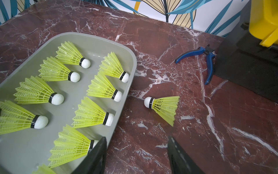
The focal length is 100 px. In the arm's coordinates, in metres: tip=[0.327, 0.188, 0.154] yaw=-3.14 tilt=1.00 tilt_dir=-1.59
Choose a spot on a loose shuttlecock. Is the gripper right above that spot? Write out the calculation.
Loose shuttlecock: at (163, 107)
Spot straight below the gripper: (135, 145)
Offset right in the picture ≈ 0.059 m
Offset up in the picture ≈ 0.065 m
Picture right, in the arm's axes = (cos(yaw), sin(yaw)) = (cos(-3.14), sin(-3.14)) = (-1.000, -0.002)
Picture up, in the arm's axes = (-sin(yaw), cos(yaw)) = (0.002, -1.000)
Move = offset right · picture right + offset up · picture up = 0.059 · (-1.000, -0.002) + 0.065 · (0.002, -1.000) = (-0.059, -0.065) m
Goal = tip + move = (0.327, 0.188) + (-0.059, -0.065) = (0.268, 0.123) m
Length of the move = √((-0.059)² + (-0.065)²) = 0.088 m
Lined up (within 0.02 m)? 0.088 ≥ 0.02, so no
